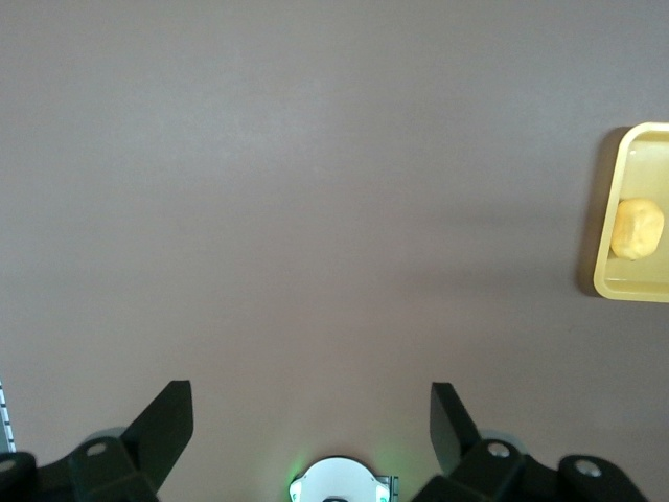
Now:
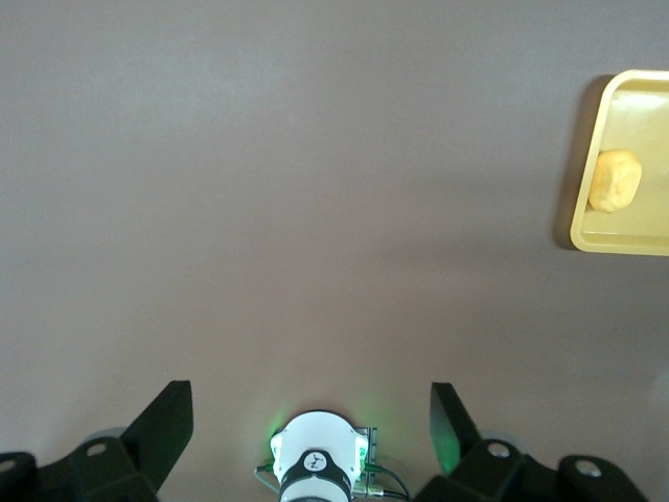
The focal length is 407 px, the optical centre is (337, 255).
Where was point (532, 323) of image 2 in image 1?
[557, 371]
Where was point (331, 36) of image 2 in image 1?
[354, 93]
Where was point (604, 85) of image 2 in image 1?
[621, 136]
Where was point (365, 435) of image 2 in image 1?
[386, 484]
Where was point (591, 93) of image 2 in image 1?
[608, 144]
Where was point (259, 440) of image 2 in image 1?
[279, 486]
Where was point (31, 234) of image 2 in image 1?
[69, 276]
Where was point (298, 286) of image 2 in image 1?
[320, 329]
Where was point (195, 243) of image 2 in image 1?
[222, 286]
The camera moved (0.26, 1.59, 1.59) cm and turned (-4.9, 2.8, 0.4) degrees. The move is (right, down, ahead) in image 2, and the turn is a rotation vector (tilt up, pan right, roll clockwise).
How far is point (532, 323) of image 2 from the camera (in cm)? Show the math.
Match in image 1: (557, 371)
Lens distortion: small
With the camera's turn undone = (557, 371) rotated by (4.9, -2.8, -0.4) degrees = (529, 330)
Shift in y = 330 − 323 = 7 px, too small to triangulate
Depth by eye ≈ 69.4 cm
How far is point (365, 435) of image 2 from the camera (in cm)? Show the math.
Match in image 1: (386, 484)
Lens distortion: small
With the camera's turn undone = (386, 484) rotated by (4.9, -2.8, -0.4) degrees = (366, 439)
Shift in y = 439 − 435 = 4 px, too small to triangulate
Depth by eye ≈ 77.5 cm
